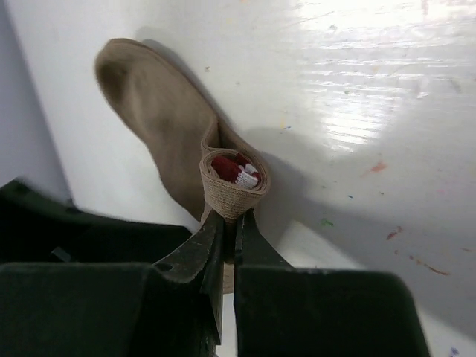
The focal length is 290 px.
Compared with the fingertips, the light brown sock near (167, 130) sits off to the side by 4.9 cm to the left.
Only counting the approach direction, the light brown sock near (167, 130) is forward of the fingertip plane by 7.4 cm.
